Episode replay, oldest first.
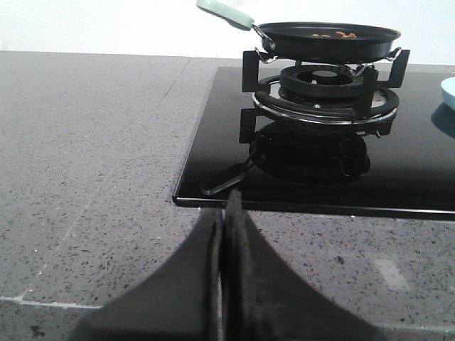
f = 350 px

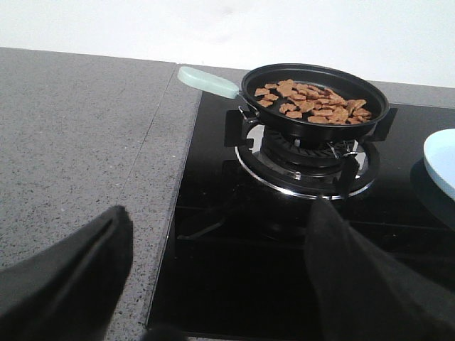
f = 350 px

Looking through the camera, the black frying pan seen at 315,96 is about 419 millimetres away.
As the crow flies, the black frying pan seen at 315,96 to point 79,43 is 467 millimetres.
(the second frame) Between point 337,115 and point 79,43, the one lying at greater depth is point 79,43.
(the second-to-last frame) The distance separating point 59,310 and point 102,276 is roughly 26 millimetres.
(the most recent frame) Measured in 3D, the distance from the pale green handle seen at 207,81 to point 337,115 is 154 millimetres.
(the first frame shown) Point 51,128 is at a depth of 368 millimetres.
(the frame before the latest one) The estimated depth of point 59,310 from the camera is 171 millimetres.
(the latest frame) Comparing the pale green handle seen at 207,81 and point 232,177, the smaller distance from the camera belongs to the pale green handle seen at 207,81.
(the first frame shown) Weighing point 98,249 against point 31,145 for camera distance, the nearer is point 98,249.
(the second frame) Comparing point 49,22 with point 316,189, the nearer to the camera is point 316,189.
